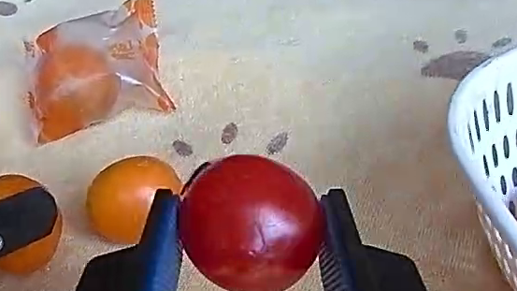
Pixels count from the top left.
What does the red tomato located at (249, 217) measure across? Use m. 0.030 m
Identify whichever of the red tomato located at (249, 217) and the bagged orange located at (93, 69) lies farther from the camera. the bagged orange
